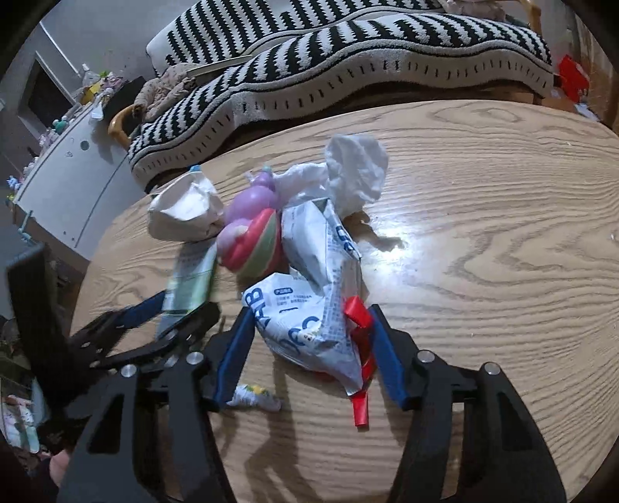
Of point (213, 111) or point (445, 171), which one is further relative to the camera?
point (213, 111)

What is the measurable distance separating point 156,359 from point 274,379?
0.243ft

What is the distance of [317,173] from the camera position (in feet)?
0.485

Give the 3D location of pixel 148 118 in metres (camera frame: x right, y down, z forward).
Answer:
(-0.668, -0.557, 0.684)

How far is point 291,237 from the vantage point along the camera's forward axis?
0.133 m

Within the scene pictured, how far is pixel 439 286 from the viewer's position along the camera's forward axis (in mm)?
125

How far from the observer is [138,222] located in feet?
1.107

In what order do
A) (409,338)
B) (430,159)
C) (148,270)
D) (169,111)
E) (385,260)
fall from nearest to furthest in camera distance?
(409,338) < (385,260) < (430,159) < (148,270) < (169,111)

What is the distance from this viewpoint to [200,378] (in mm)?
66

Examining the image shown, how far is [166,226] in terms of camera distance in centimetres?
17.7

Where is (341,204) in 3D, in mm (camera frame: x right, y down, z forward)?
(19, -31, 144)

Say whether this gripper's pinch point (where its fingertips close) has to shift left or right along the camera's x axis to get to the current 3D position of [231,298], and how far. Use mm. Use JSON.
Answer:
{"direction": "left", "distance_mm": 64}

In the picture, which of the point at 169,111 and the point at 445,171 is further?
the point at 169,111

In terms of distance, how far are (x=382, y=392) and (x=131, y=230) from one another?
446 mm

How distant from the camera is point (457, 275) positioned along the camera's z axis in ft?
0.404

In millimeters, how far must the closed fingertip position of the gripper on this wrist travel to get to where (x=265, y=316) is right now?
29

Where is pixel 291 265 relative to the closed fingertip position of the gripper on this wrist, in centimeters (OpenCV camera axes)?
(-1.2, -2.9, 1.0)

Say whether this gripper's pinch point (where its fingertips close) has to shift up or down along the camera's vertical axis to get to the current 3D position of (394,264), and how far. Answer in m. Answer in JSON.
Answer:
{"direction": "up", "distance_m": 0.030}

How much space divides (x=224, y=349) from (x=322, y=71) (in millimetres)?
620

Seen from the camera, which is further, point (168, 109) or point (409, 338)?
point (168, 109)

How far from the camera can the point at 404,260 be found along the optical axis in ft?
0.463

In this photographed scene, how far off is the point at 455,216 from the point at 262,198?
0.439ft

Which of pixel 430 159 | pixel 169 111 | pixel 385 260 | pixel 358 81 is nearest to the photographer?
pixel 385 260

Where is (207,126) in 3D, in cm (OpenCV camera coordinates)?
(-30.9, -38.1, 59.0)

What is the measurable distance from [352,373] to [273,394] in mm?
55

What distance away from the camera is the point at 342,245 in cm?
12.2

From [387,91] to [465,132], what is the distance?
0.437m
